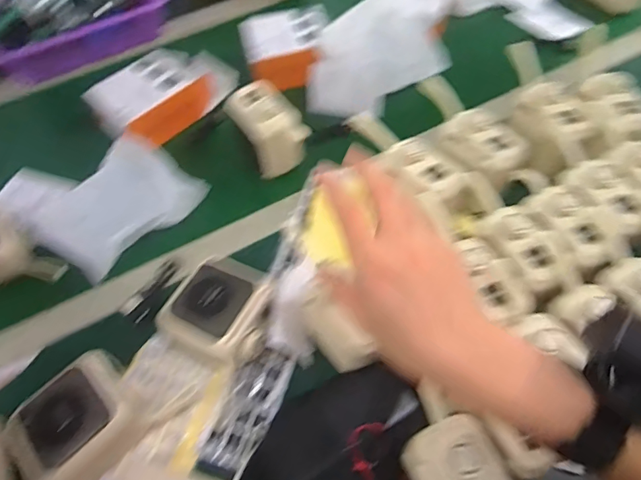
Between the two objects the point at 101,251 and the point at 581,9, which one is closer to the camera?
the point at 101,251

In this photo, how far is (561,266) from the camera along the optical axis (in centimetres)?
41.9

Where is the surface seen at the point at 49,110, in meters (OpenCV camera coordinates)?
(-0.435, -0.208, 0.743)

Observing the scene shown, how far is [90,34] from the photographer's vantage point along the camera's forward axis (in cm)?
72.7

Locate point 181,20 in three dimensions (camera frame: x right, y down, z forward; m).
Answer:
(-0.241, -0.383, 0.805)

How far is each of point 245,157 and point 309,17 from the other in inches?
9.19

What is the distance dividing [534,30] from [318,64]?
0.407m

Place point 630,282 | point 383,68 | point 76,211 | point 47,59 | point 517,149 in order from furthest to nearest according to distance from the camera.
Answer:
point 47,59 → point 383,68 → point 76,211 → point 517,149 → point 630,282

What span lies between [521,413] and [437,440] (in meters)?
0.108

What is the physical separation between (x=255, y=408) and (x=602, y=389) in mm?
301

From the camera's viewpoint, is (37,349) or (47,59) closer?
(37,349)

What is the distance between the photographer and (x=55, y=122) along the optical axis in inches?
29.41

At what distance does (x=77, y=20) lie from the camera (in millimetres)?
706

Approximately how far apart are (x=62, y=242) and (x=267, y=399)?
304mm

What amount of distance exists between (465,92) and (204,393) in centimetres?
71.4

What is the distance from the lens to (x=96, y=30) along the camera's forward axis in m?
0.724

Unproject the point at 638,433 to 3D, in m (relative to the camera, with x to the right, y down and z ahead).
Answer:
(0.170, 0.104, 0.247)

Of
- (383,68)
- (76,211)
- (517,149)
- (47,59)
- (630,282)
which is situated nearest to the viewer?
(630,282)

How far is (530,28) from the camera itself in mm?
781

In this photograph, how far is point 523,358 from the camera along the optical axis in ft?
0.832

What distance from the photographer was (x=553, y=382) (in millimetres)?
250

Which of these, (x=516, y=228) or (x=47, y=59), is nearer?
(x=516, y=228)

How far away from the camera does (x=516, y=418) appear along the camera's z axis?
0.836 feet
